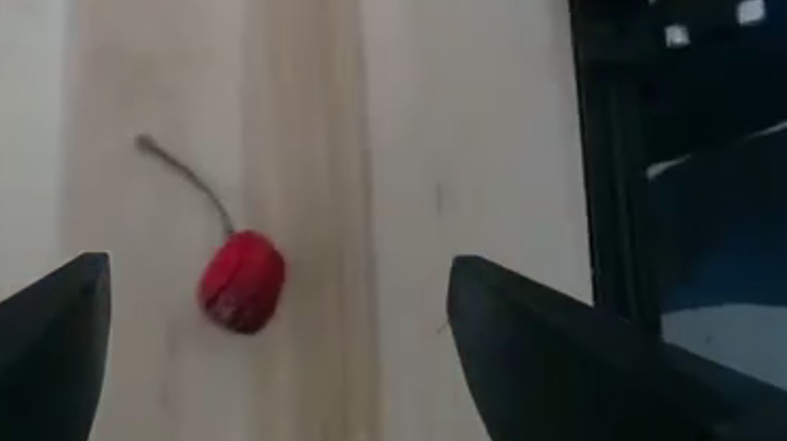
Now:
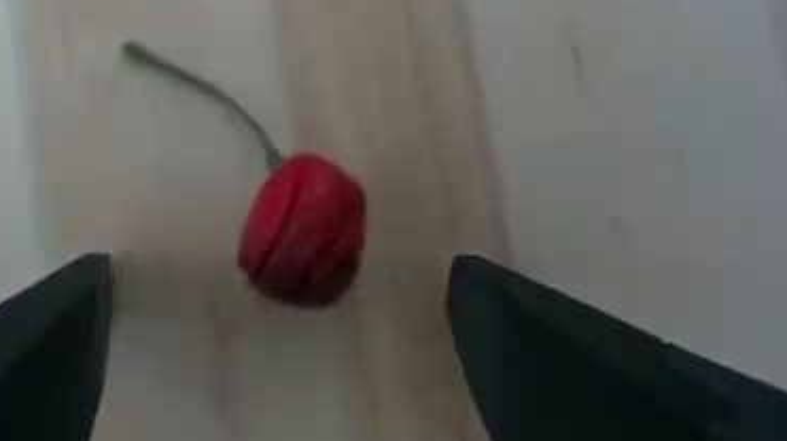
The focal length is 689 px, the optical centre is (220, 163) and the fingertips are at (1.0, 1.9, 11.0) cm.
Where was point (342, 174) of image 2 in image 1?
[273, 249]
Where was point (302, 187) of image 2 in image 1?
[246, 254]
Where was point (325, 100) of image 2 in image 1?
[268, 196]
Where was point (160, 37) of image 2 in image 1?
[162, 133]
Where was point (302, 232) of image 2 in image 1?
[241, 284]
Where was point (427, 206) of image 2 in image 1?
[326, 278]
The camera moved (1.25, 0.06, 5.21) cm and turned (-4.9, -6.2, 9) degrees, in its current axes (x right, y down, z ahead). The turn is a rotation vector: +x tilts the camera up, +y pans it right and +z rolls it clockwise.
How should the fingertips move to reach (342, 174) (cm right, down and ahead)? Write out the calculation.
Same point in image 1: (273, 249)
Lens distortion: small
Without the rotation = (273, 249) rotated by (4.9, 6.2, -9) degrees = (356, 175)
Parallax in x = 356 - 342 = 14 px
Pixels from centre = 356 - 220 = 136 px
Depth = (focal length × move right - pixels from centre × move ahead) / parallax = (689 × 1.25 - 136 × 5.21) / 14 = (861.25 - 708.56) / 14 = 152.69 / 14 = 10.9 cm
Right of the camera = (x - centre x) × depth / focal length = (342 - 220) × 10.9 / 689 = 1.9 cm
Down from the camera = (y - centre y) × depth / focal length = (174 - 163) × 10.9 / 689 = 0.2 cm
Offset = (right, down, depth) - fingertips = (1.9, 0.2, 10.9) - (1.0, 1.9, 11.0) = (0.9, -1.7, -0.1) cm
Between the fingers? maybe
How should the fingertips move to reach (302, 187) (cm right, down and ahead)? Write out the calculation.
Same point in image 1: (246, 254)
Lens distortion: small
Without the rotation = (246, 254) rotated by (4.9, 6.2, -9) degrees = (330, 184)
Parallax in x = 330 - 302 = 28 px
Pixels from centre = 330 - 220 = 110 px
Depth = (focal length × move right - pixels from centre × move ahead) / parallax = (689 × 1.25 - 110 × 5.21) / 28 = (861.25 - 573.1) / 28 = 288.15 / 28 = 10.3 cm
Right of the camera = (x - centre x) × depth / focal length = (302 - 220) × 10.3 / 689 = 1.2 cm
Down from the camera = (y - centre y) × depth / focal length = (187 - 163) × 10.3 / 689 = 0.4 cm
Offset = (right, down, depth) - fingertips = (1.2, 0.4, 10.3) - (1.0, 1.9, 11.0) = (0.2, -1.5, -0.7) cm
Between the fingers? maybe
